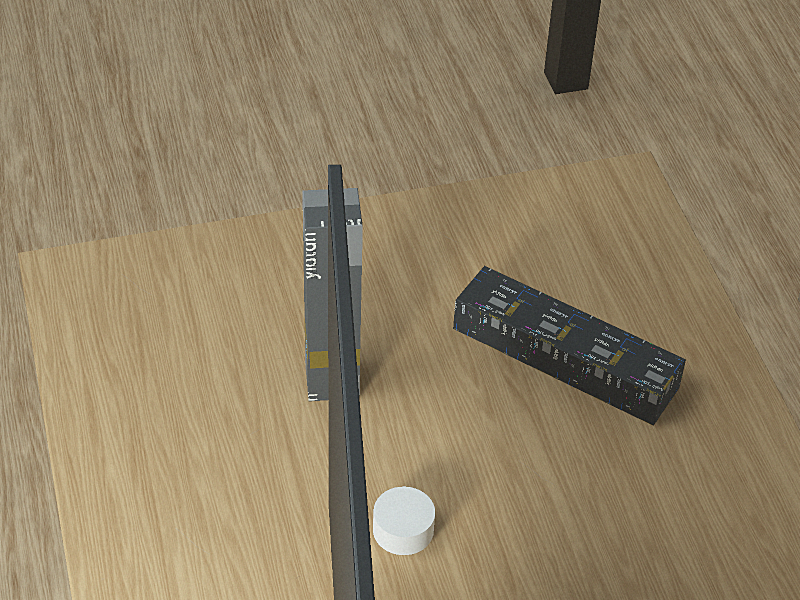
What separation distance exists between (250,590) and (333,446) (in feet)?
0.888

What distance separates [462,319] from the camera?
4.864ft

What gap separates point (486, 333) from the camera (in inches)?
58.12

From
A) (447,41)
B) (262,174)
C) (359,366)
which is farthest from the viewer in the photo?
(447,41)

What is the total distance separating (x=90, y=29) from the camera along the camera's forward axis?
10.191 ft

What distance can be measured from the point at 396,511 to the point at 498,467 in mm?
109

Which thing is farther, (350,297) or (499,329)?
(499,329)

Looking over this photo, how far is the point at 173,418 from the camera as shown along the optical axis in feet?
4.663

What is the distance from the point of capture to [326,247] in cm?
130.4

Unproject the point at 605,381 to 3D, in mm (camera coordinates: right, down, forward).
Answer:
(173, 69, 1428)

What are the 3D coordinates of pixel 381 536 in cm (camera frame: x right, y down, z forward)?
(-1.4, 18.5, 132.9)

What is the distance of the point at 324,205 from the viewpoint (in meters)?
1.303

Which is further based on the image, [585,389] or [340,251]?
[585,389]

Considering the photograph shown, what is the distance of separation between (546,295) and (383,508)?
261 mm

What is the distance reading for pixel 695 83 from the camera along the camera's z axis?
10.019 ft

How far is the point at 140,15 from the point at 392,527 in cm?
200.4

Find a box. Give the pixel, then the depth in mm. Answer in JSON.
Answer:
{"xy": [569, 344], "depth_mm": 1438}

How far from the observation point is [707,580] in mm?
1328
